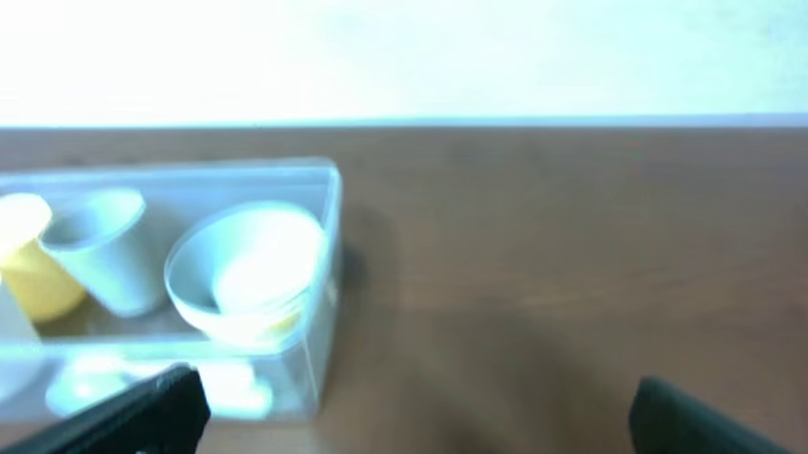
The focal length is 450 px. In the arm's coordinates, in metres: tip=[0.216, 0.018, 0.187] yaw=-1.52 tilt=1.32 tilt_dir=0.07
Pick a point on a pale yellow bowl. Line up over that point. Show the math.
Pale yellow bowl: pixel (13, 215)
Where the gripper would land: below the picture
Offset right in the picture ≈ -0.334 m
Offset up in the picture ≈ 0.242 m
Picture right, in the arm's axes = (cos(yaw), sin(yaw)) = (cos(-1.52), sin(-1.52)) = (0.051, -0.999)
Picture up, in the arm's axes = (-sin(yaw), cos(yaw)) = (0.999, 0.051)
Move = offset right × picture right + offset up × picture up = -0.334 × (0.051, -0.999) + 0.242 × (0.999, 0.051) = (0.225, 0.346) m
New position = tip + move = (0.216, 0.018) + (0.225, 0.346) = (0.441, 0.364) m
Distance to move = √(0.225² + 0.346²) = 0.413 m
Lined up before moving (within 0.02 m)? 0.413 ≥ 0.02, so no
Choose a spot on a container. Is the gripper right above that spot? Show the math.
Container: pixel (102, 351)
Where the gripper would land: below the picture
Offset right in the picture ≈ -0.182 m
Offset up in the picture ≈ 0.102 m
Picture right, in the arm's axes = (cos(yaw), sin(yaw)) = (cos(-1.52), sin(-1.52)) = (0.051, -0.999)
Picture up, in the arm's axes = (-sin(yaw), cos(yaw)) = (0.999, 0.051)
Move = offset right × picture right + offset up × picture up = -0.182 × (0.051, -0.999) + 0.102 × (0.999, 0.051) = (0.093, 0.187) m
New position = tip + move = (0.216, 0.018) + (0.093, 0.187) = (0.309, 0.205) m
Distance to move = √(0.093² + 0.187²) = 0.209 m
Lined up (within 0.02 m)? 0.209 ≥ 0.02, so no
